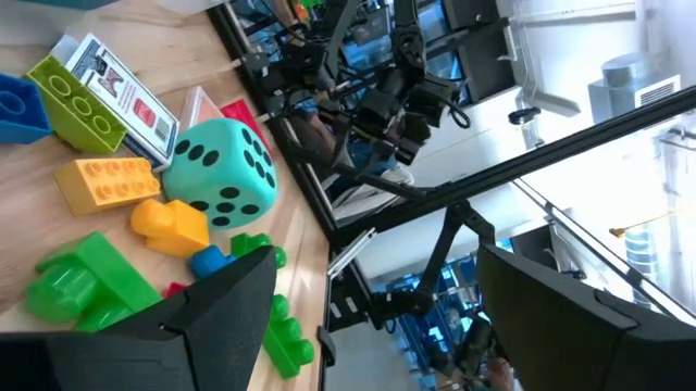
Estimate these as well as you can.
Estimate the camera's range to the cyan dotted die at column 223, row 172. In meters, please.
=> 0.300 m
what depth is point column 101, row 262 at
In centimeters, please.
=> 19.4 cm
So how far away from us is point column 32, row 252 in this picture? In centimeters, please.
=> 19.2 cm
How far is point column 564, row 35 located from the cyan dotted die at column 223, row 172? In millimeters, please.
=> 4220 mm
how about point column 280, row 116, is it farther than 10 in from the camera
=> yes
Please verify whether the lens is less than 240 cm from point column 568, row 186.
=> no
